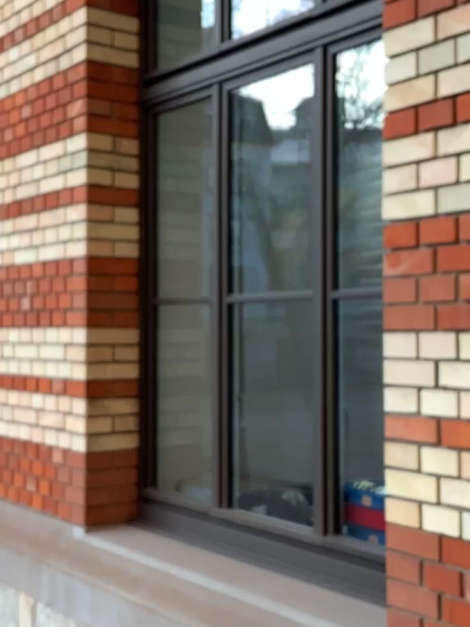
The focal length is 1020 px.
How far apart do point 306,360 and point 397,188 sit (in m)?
0.83

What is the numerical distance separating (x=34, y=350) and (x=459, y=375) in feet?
8.07

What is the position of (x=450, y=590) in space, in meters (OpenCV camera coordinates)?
(0.52, 0.66, 2.45)

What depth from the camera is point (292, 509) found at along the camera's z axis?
3490 millimetres

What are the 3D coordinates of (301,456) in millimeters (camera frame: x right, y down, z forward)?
(221, 470, 3366)

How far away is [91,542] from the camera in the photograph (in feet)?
12.8

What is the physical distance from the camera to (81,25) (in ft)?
13.7

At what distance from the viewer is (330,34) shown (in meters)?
3.21

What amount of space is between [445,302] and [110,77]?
215cm

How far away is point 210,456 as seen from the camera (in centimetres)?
437

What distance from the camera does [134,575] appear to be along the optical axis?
356 centimetres

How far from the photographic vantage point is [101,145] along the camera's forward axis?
413 centimetres

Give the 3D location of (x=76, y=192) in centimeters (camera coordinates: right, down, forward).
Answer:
(-65, -50, 422)

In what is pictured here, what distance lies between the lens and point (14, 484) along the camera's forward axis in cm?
459

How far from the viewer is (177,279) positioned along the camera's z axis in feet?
14.3
